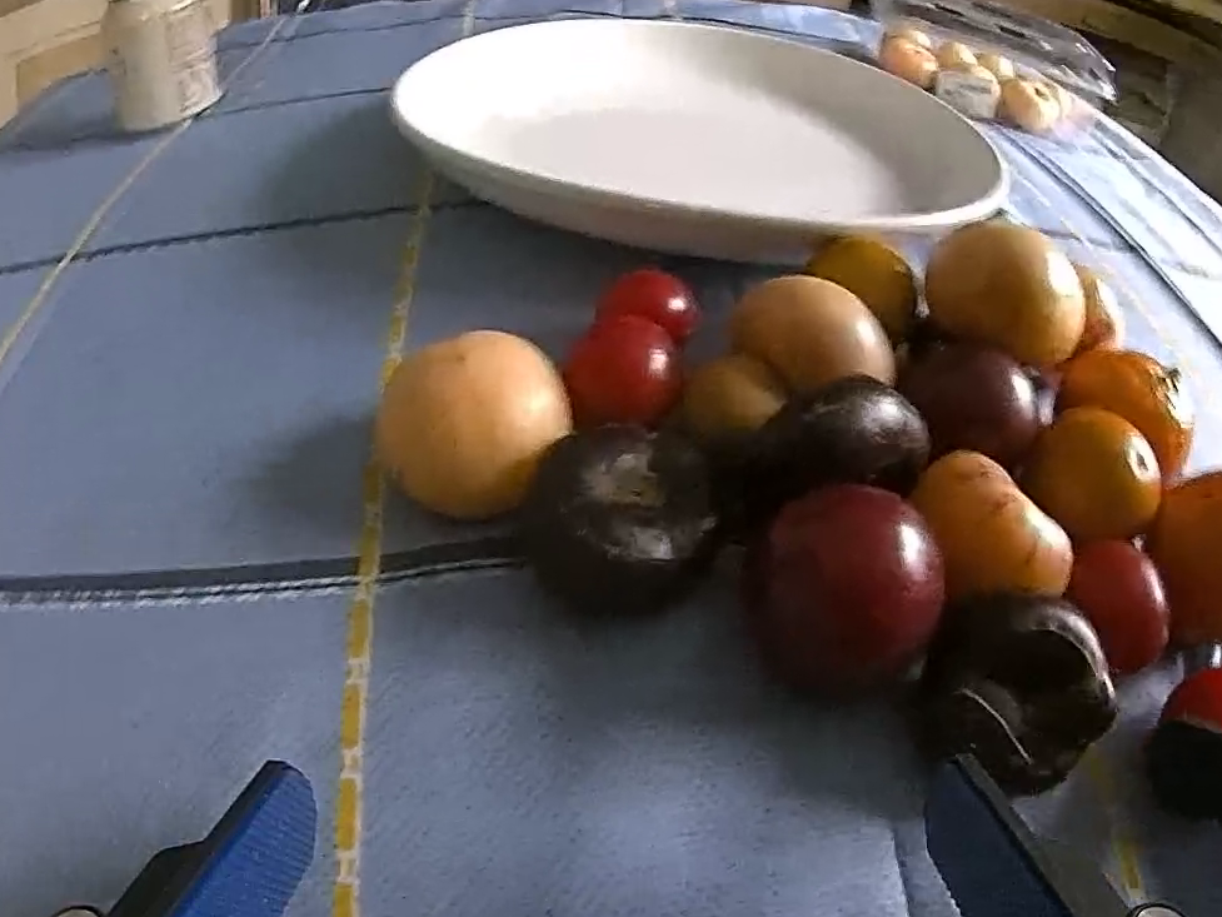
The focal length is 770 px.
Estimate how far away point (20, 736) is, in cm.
12.9
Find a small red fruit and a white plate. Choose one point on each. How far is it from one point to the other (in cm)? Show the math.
Small red fruit: at (623, 372), depth ≈ 17.6 cm
White plate: at (666, 134), depth ≈ 31.6 cm
Offset in the image plane ≈ 15.0 cm
Depth offset = 31.6 − 17.6 = 14.0 cm
Total distance = √(offset in the image plane² + depth offset²) = √(15.0² + 14.0²) = 20.5 cm
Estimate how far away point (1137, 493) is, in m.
0.16
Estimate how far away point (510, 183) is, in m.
0.21
